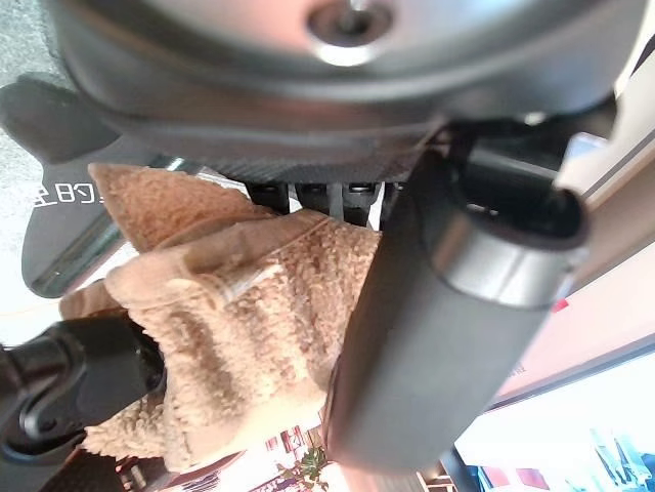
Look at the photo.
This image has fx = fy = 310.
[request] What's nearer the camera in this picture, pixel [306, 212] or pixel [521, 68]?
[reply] Pixel [521, 68], I think.
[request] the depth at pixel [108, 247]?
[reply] Maybe 32.3 cm.
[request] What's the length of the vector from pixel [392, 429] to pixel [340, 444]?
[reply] About 2.0 cm apart.
